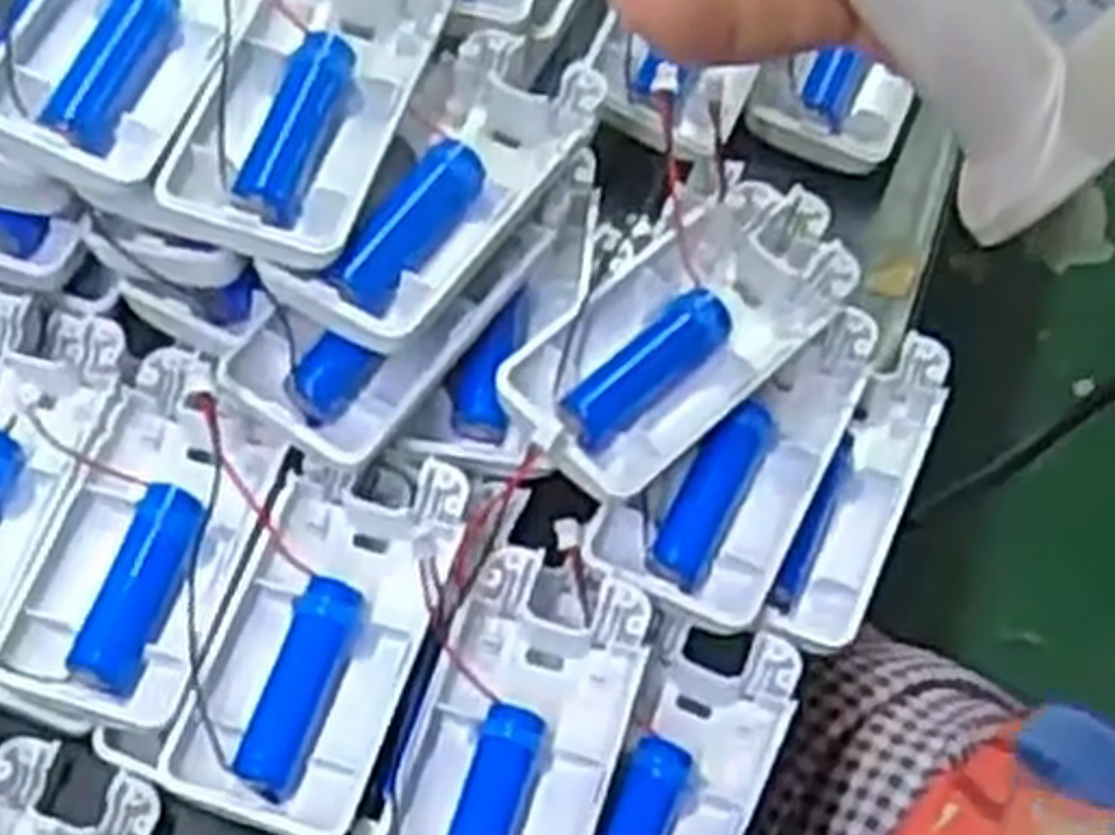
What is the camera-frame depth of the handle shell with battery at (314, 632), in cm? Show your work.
Edges: (430, 462), (287, 834)
Actual size parallel to the image plane ≈ 9.4 cm
Size in pixels = √((430 − 287)² + (834 − 462)²) = 399 px
Focal length ≈ 1590 px
Depth = focal length × actual size / size in pixels = 1590 × 9.4 / 399 = 37.5 cm
